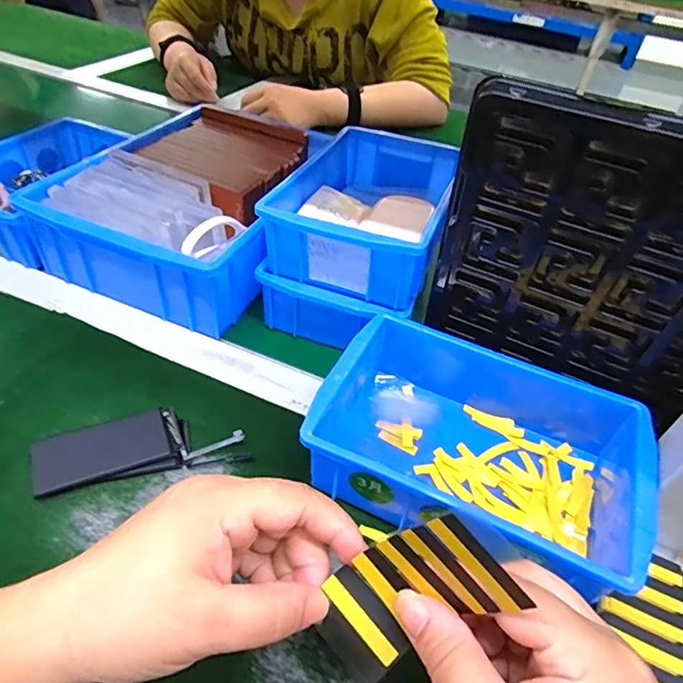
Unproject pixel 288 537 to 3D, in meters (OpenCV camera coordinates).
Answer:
(-0.023, 0.085, 0.217)

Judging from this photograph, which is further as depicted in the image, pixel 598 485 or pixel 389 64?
pixel 389 64

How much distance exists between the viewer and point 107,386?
0.384 metres

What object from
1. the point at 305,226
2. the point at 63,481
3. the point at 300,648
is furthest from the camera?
the point at 305,226

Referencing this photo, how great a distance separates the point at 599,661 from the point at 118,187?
473mm

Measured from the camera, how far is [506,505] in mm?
328

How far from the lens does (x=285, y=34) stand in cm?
89.0

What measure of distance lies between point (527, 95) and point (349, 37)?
73.7 cm

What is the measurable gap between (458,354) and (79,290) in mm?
349

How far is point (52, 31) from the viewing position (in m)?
1.047

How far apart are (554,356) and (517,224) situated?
0.364 feet

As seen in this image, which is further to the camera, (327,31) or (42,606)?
(327,31)

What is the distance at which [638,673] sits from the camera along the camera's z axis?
15.1 centimetres

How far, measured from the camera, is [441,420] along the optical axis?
1.242ft

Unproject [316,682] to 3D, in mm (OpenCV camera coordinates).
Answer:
(-13, 177, 258)

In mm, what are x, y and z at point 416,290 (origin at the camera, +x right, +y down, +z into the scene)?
(56, -38, 373)

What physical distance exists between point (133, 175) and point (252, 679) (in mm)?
420

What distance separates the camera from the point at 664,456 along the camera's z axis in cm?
29.9

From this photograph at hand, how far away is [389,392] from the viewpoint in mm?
394

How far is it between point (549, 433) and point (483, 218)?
171 millimetres

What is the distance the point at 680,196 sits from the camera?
0.824 feet

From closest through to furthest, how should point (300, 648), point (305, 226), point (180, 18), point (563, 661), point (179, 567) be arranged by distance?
point (563, 661), point (179, 567), point (300, 648), point (305, 226), point (180, 18)

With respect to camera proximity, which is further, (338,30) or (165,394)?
(338,30)
